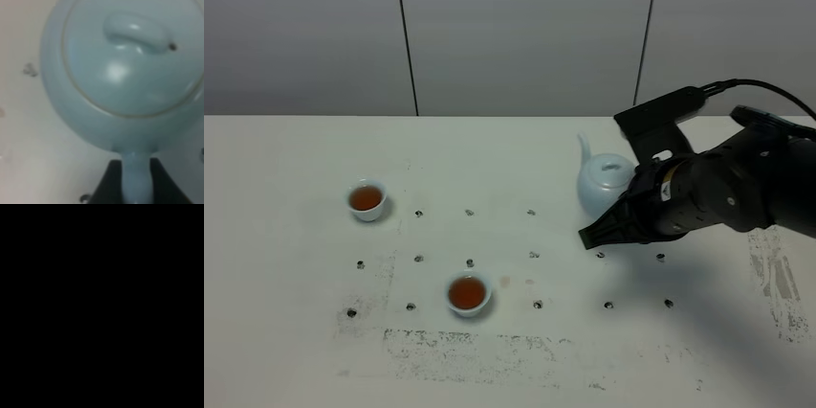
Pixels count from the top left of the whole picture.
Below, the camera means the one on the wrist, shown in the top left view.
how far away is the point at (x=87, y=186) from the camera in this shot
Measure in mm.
around 240 mm
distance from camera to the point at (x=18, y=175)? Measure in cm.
around 23.8 cm
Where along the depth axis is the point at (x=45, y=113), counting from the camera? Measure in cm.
around 24.7 cm
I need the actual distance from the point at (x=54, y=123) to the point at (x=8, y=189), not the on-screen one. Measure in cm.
around 5.8 cm
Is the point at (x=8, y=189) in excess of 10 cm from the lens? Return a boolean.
true
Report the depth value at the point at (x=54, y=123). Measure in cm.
around 24.6 cm
